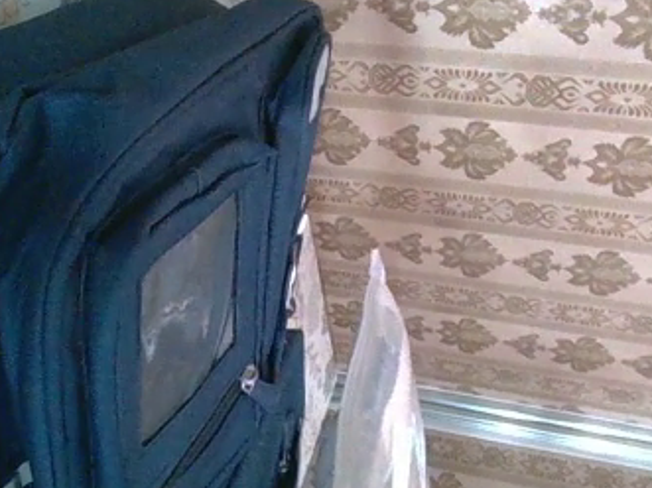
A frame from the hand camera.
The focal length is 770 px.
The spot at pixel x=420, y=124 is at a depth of 0.703 m.
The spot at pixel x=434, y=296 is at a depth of 0.872 m.
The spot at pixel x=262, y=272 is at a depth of 0.341 m.
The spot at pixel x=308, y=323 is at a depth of 0.830 m.
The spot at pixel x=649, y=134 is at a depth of 0.641 m.
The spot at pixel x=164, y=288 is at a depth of 0.268 m.
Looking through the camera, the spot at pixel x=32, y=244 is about 0.216 m away.
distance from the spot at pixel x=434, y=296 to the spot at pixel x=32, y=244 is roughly 0.690 m
